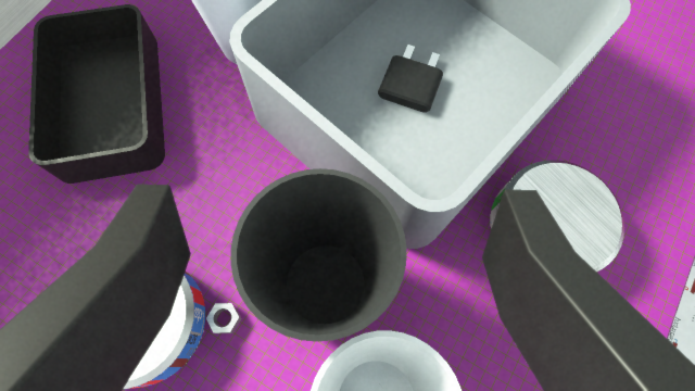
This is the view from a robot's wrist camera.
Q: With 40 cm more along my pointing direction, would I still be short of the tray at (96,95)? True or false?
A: false
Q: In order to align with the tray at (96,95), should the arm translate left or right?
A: left
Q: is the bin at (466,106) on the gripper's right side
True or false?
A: true
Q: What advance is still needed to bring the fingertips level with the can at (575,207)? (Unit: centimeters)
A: about 15 cm
